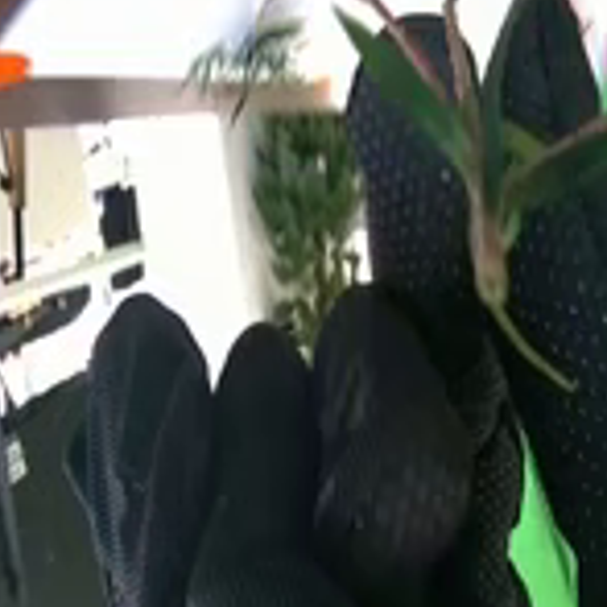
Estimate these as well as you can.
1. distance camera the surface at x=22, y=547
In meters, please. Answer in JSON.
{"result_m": 0.634}
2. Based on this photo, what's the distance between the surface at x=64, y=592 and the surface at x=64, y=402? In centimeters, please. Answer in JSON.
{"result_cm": 15.5}
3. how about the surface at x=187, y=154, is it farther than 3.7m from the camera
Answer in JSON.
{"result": false}
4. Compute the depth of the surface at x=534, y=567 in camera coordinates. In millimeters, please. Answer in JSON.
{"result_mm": 1276}
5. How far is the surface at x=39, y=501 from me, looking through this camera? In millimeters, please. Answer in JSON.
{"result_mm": 656}
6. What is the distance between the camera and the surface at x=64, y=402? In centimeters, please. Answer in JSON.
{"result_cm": 69.7}
